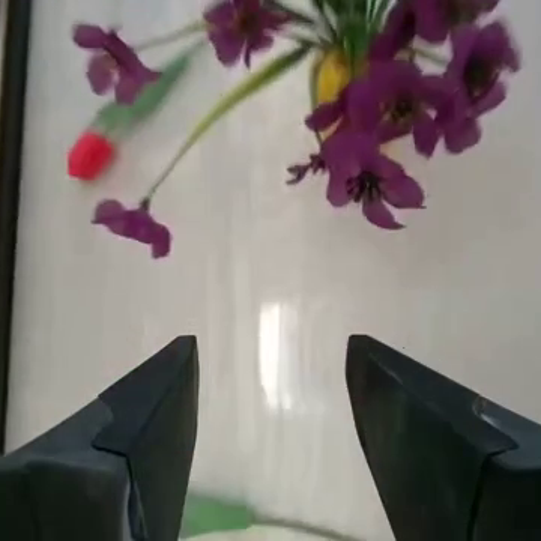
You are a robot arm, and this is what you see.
(1) Looking at the red tulip located at 93,149, how wide is it?
Solution: around 47 mm
(2) What depth does the camera see the green stem located at 187,30 at?
Solution: around 466 mm
(3) Compute the depth of the red tulip located at 93,149 in camera coordinates.
Solution: around 447 mm
